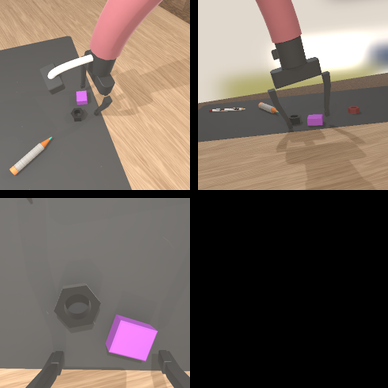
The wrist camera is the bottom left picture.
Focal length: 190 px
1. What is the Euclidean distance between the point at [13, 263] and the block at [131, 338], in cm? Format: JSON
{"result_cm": 11.3}
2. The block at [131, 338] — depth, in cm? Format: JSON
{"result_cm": 15.8}
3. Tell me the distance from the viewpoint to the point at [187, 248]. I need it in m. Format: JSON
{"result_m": 0.171}
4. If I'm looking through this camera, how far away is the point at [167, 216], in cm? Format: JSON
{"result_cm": 16.4}
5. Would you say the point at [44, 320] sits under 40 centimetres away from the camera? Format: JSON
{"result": true}
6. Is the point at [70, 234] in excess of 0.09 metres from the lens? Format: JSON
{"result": true}
